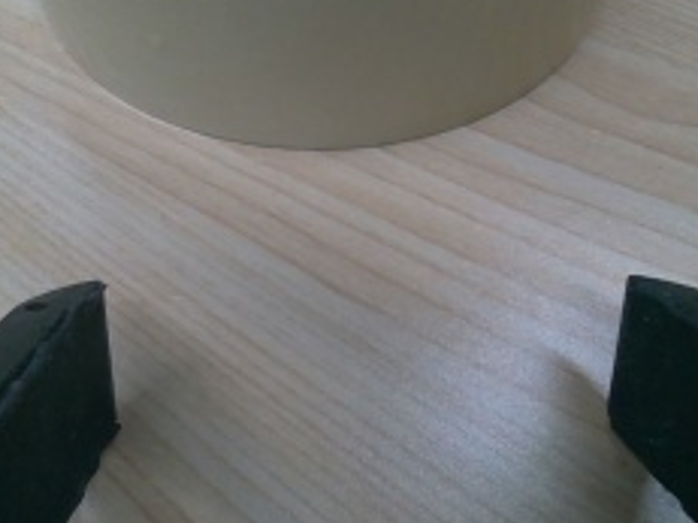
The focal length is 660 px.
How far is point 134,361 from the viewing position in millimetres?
104

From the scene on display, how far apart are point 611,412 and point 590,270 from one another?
0.086 ft

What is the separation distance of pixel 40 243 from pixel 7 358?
0.189 ft

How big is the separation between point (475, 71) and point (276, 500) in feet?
0.26

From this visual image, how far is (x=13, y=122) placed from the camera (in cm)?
12.7

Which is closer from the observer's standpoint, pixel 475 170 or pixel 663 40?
pixel 475 170

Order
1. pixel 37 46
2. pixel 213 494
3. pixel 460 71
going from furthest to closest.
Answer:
pixel 37 46
pixel 460 71
pixel 213 494

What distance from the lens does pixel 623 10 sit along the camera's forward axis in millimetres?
151

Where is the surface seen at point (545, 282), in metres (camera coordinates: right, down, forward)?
(0.033, 0.004, 0.115)

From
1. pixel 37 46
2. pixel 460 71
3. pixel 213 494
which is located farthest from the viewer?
pixel 37 46

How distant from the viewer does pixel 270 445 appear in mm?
98

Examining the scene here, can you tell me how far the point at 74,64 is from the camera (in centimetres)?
13.5

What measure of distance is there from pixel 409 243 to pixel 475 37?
0.119ft

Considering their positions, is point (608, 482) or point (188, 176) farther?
point (188, 176)

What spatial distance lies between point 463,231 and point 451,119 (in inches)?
0.93

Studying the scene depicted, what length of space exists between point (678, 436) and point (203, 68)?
0.290 ft

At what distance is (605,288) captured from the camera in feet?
0.38

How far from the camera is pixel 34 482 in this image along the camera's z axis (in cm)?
6.1

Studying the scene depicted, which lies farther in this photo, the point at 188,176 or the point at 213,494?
the point at 188,176

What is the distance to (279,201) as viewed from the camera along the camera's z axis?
0.396 feet

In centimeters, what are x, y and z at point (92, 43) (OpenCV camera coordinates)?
(-4.9, -4.1, 12.1)

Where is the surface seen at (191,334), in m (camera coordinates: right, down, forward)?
(-0.026, 0.012, 0.107)

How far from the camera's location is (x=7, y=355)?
62 mm
